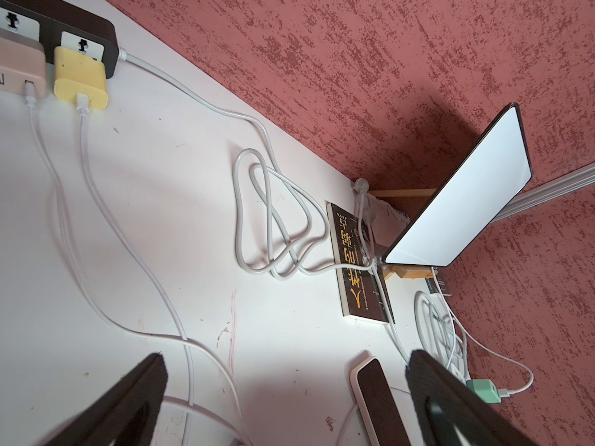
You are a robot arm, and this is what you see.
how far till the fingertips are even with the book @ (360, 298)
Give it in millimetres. Something like 269 mm.
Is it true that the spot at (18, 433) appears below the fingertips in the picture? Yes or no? Yes.
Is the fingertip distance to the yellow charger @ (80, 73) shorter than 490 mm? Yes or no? yes
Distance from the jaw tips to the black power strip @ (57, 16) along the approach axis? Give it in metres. 0.230 m from the fingertips.
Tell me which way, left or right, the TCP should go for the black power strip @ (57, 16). Left, I think.
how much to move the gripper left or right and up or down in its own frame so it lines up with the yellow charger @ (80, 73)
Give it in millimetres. Move the gripper 206 mm left and 99 mm up.
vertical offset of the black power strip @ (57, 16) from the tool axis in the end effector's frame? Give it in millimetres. It's 143 mm up in the gripper's frame.
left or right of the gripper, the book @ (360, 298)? Right, I think.
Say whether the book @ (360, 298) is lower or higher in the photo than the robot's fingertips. The book @ (360, 298) is higher in the photo.
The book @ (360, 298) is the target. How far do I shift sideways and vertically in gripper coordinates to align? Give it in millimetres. The alignment correction needed for the book @ (360, 298) in gripper coordinates is 127 mm right and 219 mm down.
